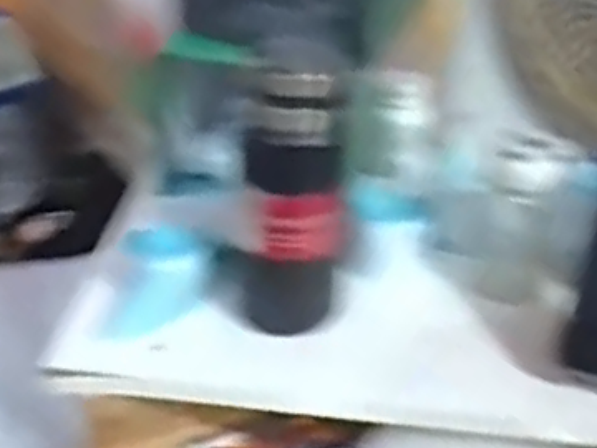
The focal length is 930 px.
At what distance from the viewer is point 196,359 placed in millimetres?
712

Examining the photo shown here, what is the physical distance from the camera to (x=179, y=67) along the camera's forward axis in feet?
2.491

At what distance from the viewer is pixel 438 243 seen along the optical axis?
2.481ft

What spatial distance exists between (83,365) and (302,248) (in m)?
0.182

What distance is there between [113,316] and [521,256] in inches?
12.81

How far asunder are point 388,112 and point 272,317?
0.215m

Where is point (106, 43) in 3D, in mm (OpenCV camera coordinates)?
(-318, -298, 1560)

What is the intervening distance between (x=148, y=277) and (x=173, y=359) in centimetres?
6.5

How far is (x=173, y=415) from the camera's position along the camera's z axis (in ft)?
2.356

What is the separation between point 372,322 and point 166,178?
23.0 centimetres

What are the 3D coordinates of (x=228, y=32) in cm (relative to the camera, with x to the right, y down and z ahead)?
(-5.5, -14.9, 73.0)

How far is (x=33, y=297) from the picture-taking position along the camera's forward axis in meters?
1.172

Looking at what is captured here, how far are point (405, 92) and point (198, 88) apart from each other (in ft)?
0.597

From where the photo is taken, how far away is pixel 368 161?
2.734 ft

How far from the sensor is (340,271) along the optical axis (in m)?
0.751

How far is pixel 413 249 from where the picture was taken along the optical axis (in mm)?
756

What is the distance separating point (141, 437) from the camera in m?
0.716

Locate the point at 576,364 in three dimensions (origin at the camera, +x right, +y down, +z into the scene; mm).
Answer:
(195, 99, 644)
